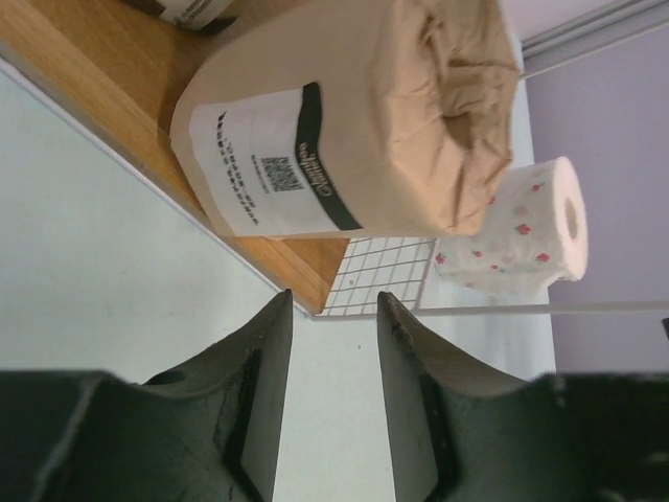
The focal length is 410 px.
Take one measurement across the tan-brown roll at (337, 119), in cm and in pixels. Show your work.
Physical size ≈ 15.5 cm
Edge pixels: (172, 119), (510, 119)
Size in the image = 510 - 172 = 338 px
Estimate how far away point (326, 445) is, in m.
0.26
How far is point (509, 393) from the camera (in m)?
0.04
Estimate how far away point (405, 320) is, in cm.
11.4
